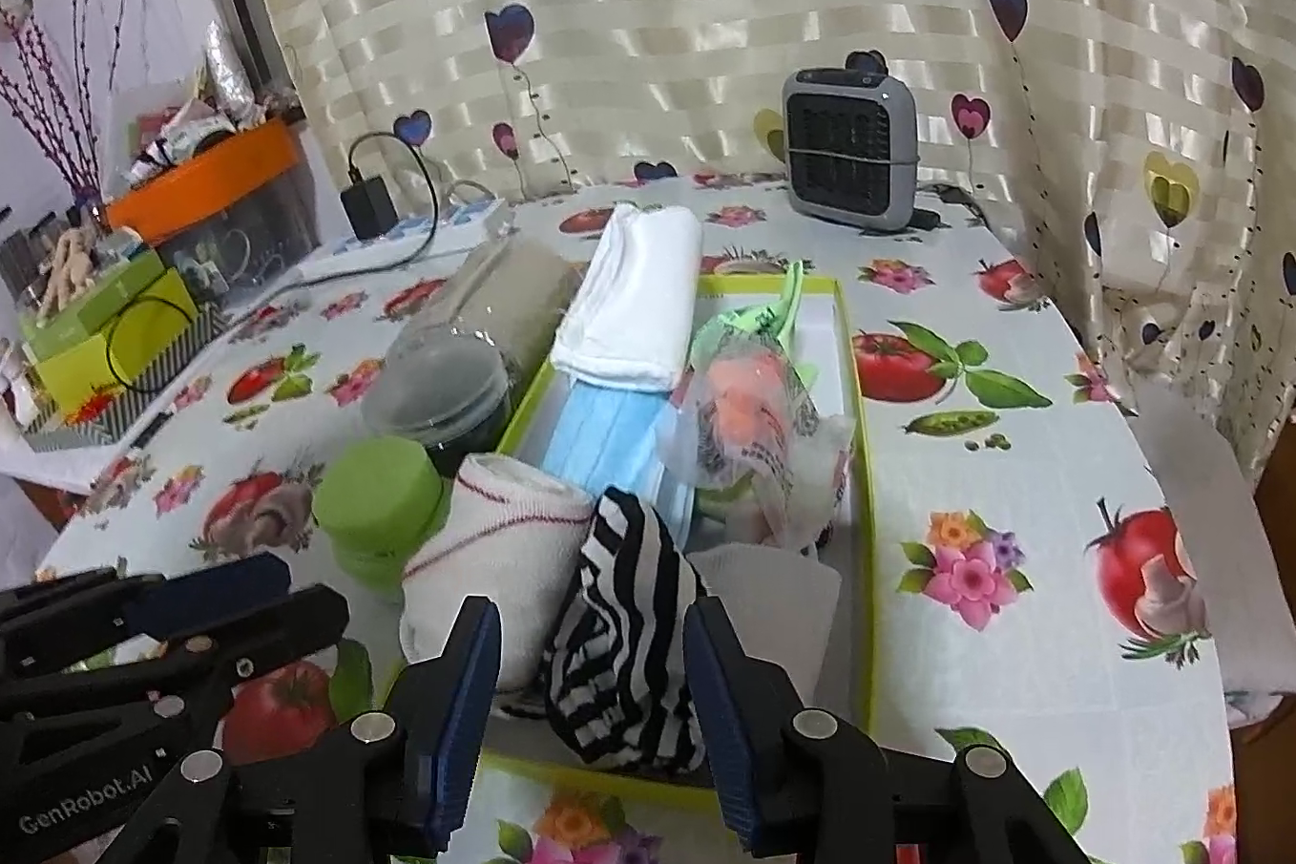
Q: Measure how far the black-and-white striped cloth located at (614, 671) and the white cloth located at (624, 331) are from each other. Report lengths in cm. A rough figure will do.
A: around 13 centimetres
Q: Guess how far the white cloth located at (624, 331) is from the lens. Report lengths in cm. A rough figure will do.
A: around 22 centimetres
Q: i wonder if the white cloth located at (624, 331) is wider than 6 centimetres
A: no
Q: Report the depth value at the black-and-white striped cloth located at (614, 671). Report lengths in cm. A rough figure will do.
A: around 15 centimetres
